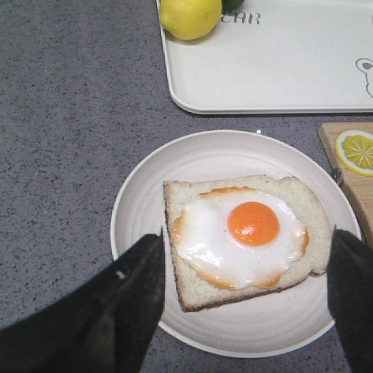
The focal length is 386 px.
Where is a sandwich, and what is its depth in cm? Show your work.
Position in the image: (245, 235)
Edge pixels: (171, 247), (330, 222)
Span in the image = √((330 - 171)² + (247 - 222)²) = 161 px
Actual span ≈ 13.5 cm
Depth = focal length × actual span / span in the image = 386 × 13.5 / 161 = 32.4 cm
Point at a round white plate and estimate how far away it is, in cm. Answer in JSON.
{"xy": [251, 330], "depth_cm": 27.7}
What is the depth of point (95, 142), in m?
0.362
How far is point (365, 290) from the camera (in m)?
0.091
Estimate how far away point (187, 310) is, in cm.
27.2
